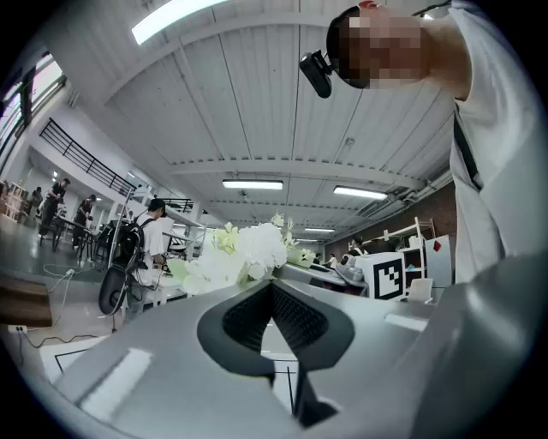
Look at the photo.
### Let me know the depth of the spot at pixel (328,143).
6 ft

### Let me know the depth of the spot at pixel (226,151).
7 ft

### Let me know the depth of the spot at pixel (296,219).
16 ft

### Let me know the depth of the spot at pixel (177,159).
7 ft

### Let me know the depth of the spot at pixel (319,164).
7 ft

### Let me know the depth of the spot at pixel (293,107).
4 ft

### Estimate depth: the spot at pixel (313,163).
7 ft

